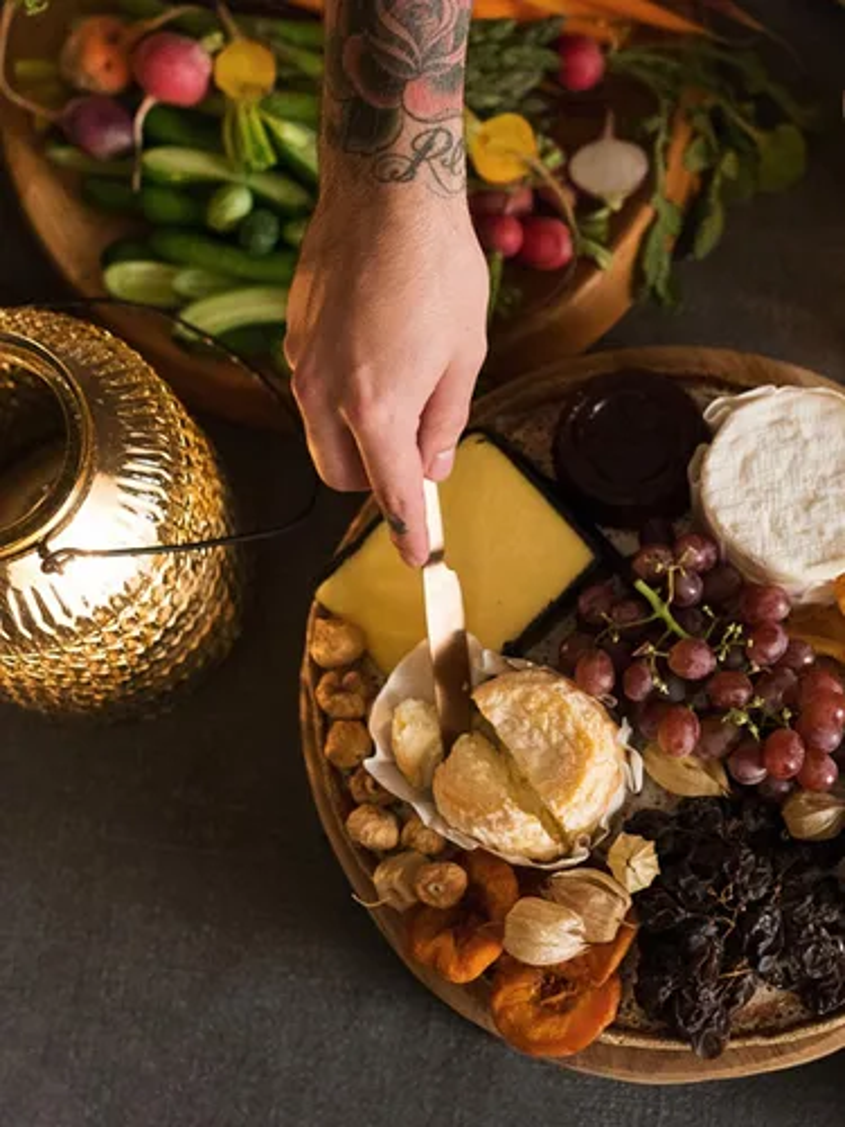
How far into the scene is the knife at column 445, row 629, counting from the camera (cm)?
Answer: about 94.8 centimeters
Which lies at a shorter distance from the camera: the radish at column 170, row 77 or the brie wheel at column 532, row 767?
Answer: the brie wheel
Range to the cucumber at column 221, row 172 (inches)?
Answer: about 43.0 inches
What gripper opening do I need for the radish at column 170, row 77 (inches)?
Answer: about 1.6 inches
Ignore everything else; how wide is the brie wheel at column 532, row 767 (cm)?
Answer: about 8.0 centimeters
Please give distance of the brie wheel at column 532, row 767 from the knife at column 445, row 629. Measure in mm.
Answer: about 77 millimeters
